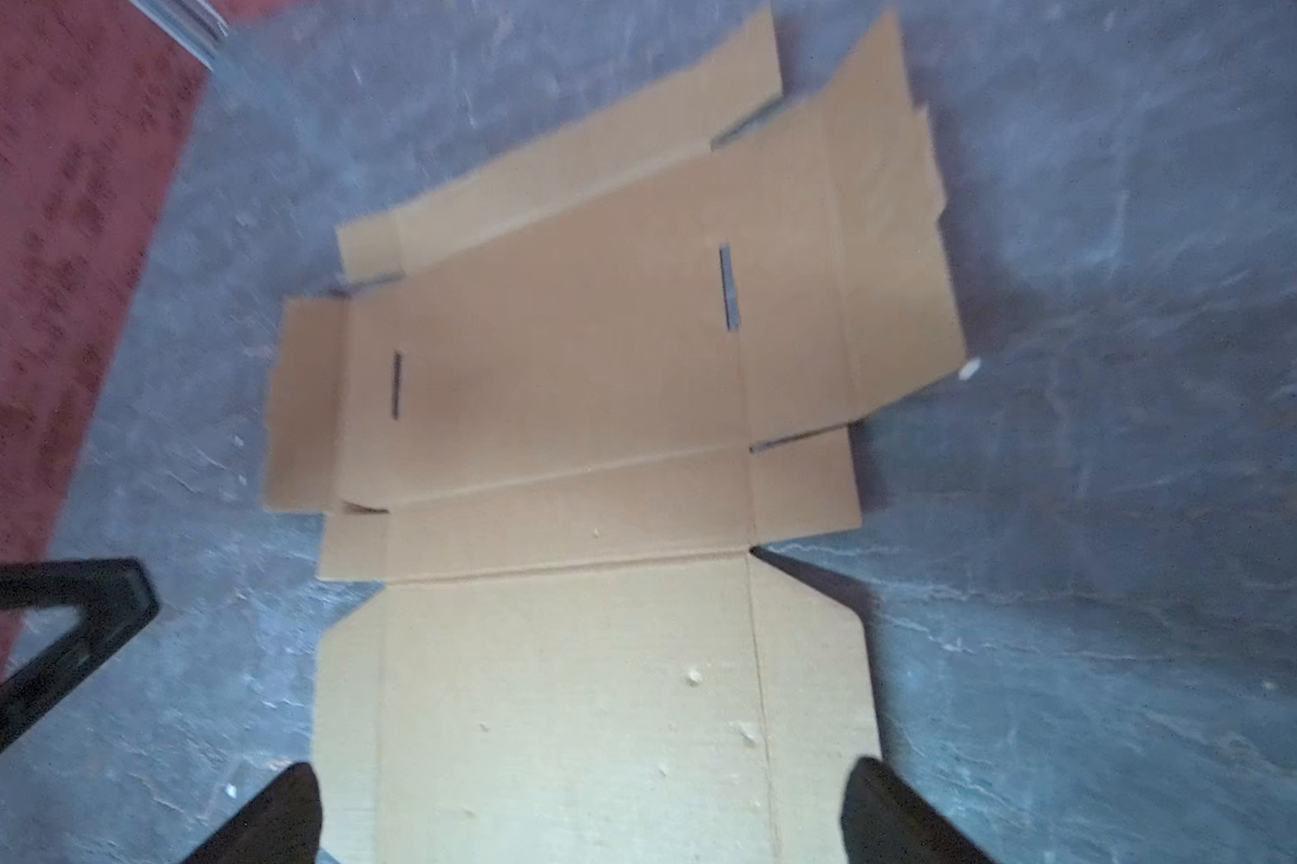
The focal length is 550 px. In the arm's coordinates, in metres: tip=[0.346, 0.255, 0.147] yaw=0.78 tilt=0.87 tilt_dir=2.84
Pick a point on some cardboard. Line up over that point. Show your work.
Cardboard: at (560, 418)
Spot straight below the gripper: (744, 708)
Offset right in the image ≈ -0.078 m
Offset up in the image ≈ 0.123 m
Image right, in the arm's axes = (cos(yaw), sin(yaw)) = (cos(0.78), sin(0.78)) = (0.711, 0.703)
Image up, in the arm's axes = (-sin(yaw), cos(yaw)) = (-0.703, 0.711)
Move = offset right × image right + offset up × image up = -0.078 × (0.711, 0.703) + 0.123 × (-0.703, 0.711) = (-0.142, 0.033) m
Target = tip + move = (0.346, 0.255) + (-0.142, 0.033) = (0.204, 0.288) m
Length of the move = √((-0.142)² + 0.033²) = 0.146 m
Lined up to begin with (within 0.02 m)? 0.146 ≥ 0.02, so no
